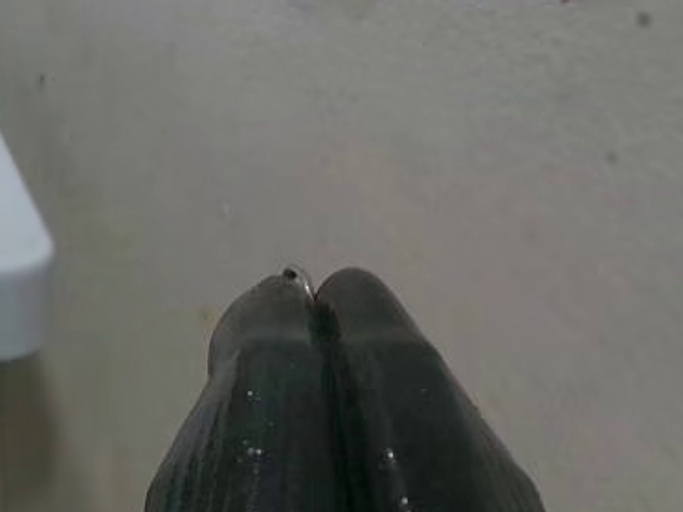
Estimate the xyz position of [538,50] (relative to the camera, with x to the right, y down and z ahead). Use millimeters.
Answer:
(55, -58, 218)

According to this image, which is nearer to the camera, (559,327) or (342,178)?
(559,327)

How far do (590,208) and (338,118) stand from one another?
114mm

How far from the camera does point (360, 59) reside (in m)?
0.28

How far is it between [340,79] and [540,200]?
0.338ft

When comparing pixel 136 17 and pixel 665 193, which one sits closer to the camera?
pixel 665 193

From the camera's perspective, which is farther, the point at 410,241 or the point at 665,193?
the point at 410,241

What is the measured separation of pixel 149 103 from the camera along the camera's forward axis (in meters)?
0.44

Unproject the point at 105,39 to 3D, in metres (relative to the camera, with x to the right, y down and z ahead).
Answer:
(-0.162, -0.149, 0.497)

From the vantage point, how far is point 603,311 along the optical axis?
208 mm

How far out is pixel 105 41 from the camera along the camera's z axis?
0.50 metres

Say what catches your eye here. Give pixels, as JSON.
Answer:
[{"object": "keys", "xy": [296, 276]}]

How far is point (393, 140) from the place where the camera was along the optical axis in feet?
0.88

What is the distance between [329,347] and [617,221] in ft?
0.48

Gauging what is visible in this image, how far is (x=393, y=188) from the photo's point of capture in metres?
0.27

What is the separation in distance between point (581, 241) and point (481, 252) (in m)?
0.04

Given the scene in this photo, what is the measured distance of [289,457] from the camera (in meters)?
0.06

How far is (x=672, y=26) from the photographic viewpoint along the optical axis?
187 mm
